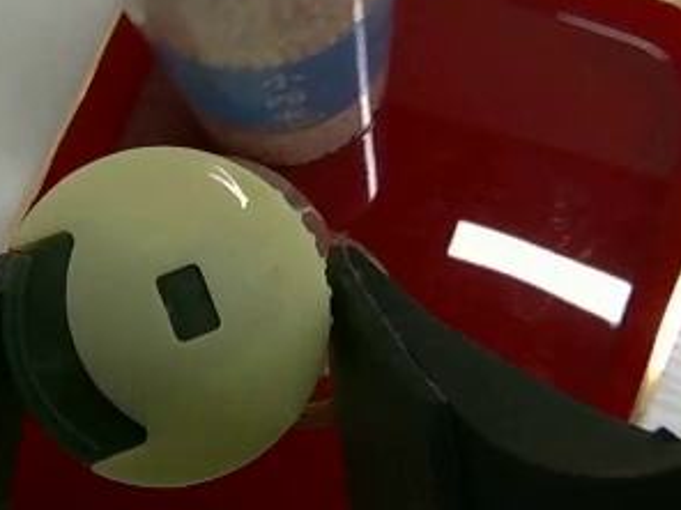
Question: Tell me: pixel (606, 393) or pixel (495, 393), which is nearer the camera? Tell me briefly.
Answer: Comparing how far pixel (606, 393) and pixel (495, 393) are from the camera, the nearer is pixel (495, 393).

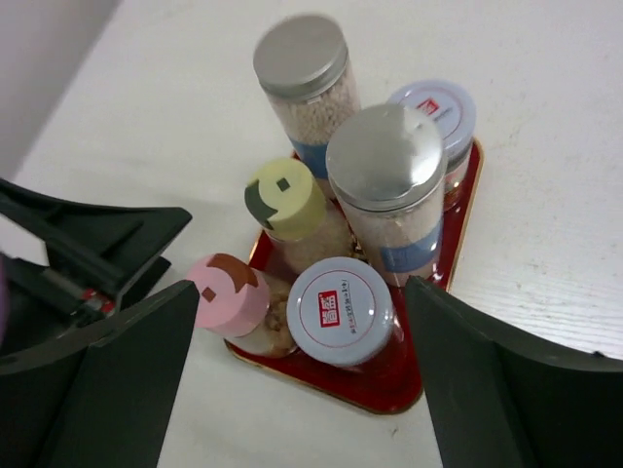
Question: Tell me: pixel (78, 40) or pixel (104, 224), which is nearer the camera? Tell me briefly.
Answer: Comparing how far pixel (78, 40) and pixel (104, 224) are from the camera, the nearer is pixel (104, 224).

